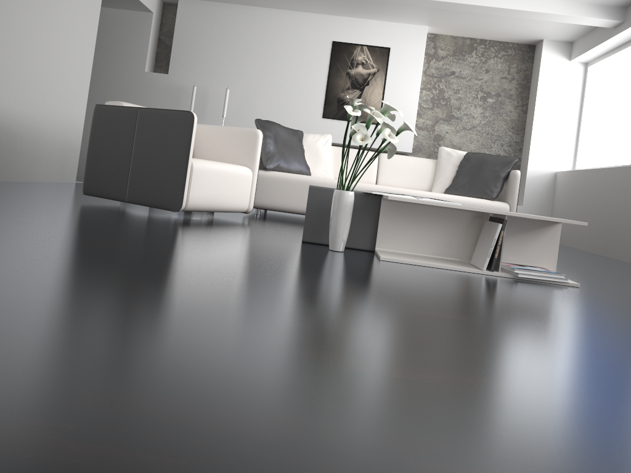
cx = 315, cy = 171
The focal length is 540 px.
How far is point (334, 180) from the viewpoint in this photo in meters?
4.50

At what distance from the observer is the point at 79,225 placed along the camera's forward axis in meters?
2.46

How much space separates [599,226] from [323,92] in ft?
11.5

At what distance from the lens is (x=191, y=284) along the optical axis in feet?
5.01

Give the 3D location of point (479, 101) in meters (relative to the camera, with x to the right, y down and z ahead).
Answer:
(2.15, -0.91, 7.12)

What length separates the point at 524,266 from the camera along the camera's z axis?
2739mm

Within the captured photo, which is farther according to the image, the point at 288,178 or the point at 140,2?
the point at 140,2

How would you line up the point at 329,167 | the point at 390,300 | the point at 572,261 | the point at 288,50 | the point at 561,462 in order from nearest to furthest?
1. the point at 561,462
2. the point at 390,300
3. the point at 572,261
4. the point at 329,167
5. the point at 288,50

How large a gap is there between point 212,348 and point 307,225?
196 cm

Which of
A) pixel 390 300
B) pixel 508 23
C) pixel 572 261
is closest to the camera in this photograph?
pixel 390 300

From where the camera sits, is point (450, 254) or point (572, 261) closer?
point (450, 254)

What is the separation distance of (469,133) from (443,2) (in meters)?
2.07

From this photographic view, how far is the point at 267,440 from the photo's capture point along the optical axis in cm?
68

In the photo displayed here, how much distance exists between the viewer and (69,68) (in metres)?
5.27

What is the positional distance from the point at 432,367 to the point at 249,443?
0.51m

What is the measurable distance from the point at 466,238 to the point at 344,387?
214 cm

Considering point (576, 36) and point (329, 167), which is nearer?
point (329, 167)

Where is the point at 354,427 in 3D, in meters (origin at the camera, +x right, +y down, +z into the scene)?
(0.05, 0.36, 0.75)

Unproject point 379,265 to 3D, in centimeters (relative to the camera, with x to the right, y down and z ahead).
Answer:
(29, 42, 244)

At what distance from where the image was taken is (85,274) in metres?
1.48

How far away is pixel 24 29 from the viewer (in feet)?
14.8

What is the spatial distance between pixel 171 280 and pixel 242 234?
138 cm

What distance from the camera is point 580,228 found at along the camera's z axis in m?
5.87
